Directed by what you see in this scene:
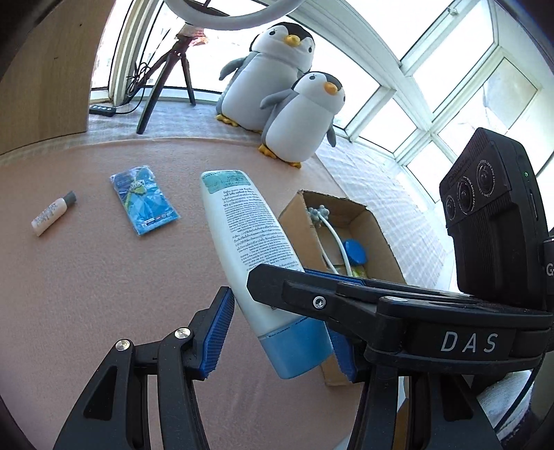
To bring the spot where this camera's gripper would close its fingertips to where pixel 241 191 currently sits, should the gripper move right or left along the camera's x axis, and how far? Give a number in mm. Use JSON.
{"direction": "left", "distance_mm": 23}

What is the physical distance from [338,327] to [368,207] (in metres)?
0.529

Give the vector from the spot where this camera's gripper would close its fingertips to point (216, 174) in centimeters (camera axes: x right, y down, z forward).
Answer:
(-4.2, -7.7, 0.6)

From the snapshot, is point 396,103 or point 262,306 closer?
point 262,306

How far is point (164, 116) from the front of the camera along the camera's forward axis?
0.347 m

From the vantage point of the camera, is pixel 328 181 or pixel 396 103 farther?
pixel 396 103

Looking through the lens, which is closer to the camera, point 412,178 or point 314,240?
point 314,240

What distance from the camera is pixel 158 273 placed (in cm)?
19.5

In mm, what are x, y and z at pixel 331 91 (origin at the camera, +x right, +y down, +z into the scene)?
(96, -262, 314)

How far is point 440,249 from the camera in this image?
76.0 centimetres

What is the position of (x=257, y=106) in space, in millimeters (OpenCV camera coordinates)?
(-44, -278, 394)

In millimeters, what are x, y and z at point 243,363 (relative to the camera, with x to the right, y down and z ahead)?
(-35, 128, 185)

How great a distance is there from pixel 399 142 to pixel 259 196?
1481 millimetres

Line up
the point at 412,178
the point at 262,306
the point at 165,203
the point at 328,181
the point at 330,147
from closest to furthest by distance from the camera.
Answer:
the point at 262,306 → the point at 165,203 → the point at 328,181 → the point at 330,147 → the point at 412,178

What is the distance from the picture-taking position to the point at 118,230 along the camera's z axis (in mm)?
192

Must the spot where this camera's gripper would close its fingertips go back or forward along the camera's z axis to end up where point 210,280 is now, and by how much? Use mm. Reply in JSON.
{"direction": "forward", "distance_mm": 90}

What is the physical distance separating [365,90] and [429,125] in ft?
2.477

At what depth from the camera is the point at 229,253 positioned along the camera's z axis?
117mm

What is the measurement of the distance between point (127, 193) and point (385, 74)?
867 millimetres

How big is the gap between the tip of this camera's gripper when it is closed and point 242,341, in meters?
0.107

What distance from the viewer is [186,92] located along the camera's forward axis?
40.2 cm

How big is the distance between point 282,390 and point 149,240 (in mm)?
220

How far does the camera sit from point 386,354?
0.047 meters

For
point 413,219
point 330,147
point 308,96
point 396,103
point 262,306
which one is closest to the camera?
point 262,306

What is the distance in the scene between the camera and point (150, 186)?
239 millimetres

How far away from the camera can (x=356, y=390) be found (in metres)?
0.218

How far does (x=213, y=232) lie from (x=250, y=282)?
42mm
